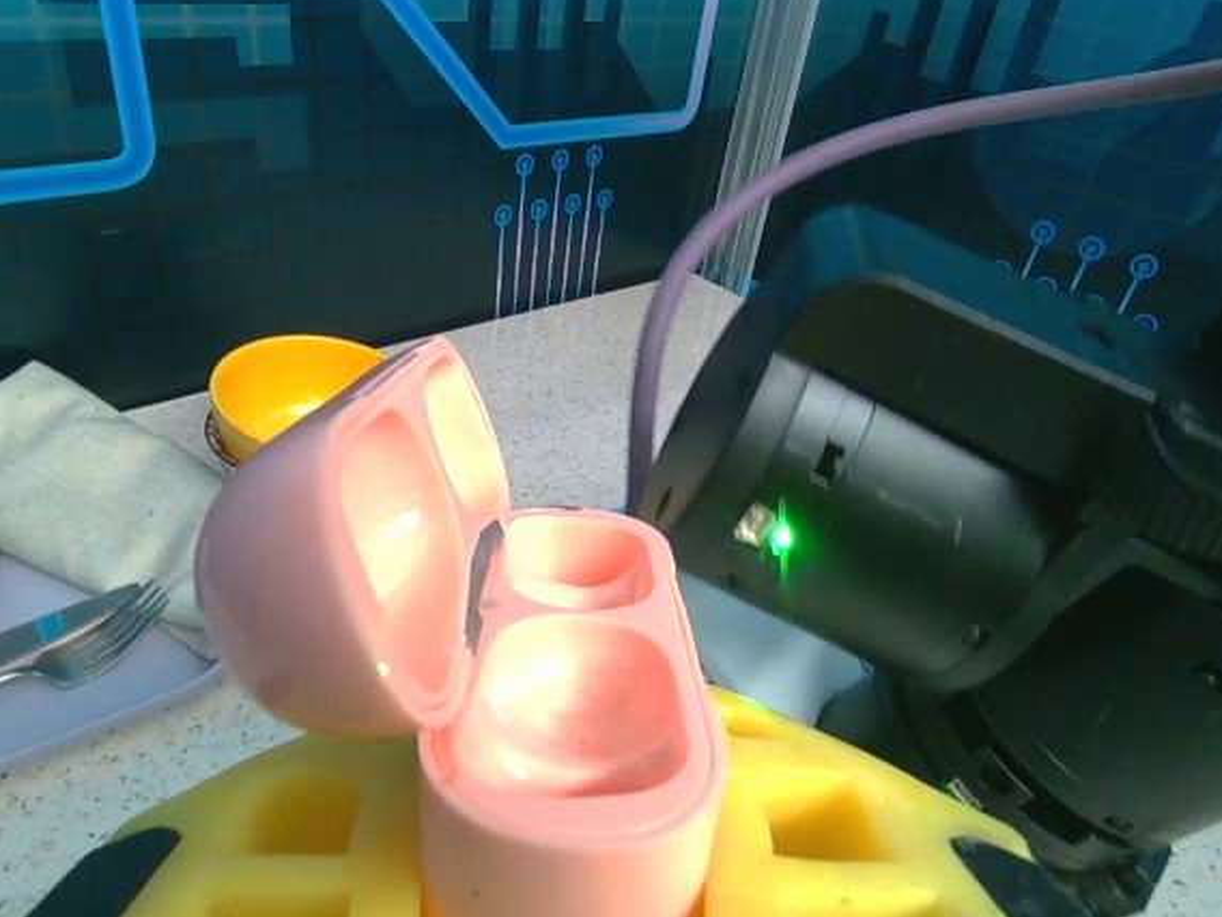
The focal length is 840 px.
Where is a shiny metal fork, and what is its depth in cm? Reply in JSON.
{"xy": [87, 651], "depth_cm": 36.7}
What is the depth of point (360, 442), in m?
0.068
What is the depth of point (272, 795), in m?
0.071
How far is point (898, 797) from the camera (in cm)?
6.9
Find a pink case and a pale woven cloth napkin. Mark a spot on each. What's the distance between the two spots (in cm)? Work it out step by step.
Pink case: at (571, 730), depth ≈ 6.5 cm
Pale woven cloth napkin: at (78, 494), depth ≈ 43.0 cm
Gap across the image ≈ 24.5 cm
Depth gap = 43.0 - 6.5 = 36.5 cm
Straight-line distance = sqrt(gap across the image^2 + depth gap^2) = sqrt(24.5^2 + 36.5^2) = 44.0 cm
